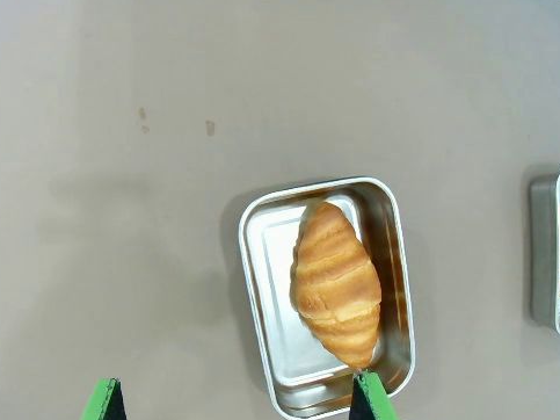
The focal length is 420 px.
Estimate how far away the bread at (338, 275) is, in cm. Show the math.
Actual span ≈ 11.3 cm
Edge pixels: (331, 352), (344, 215)
Apparent span = √((344 − 331)² + (352 − 215)²) = 138 px
Depth = focal length × actual span / apparent span = 420 × 11.3 / 138 = 34.4 cm
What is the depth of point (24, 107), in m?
0.325
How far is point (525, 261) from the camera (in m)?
0.379
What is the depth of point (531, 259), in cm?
38.0
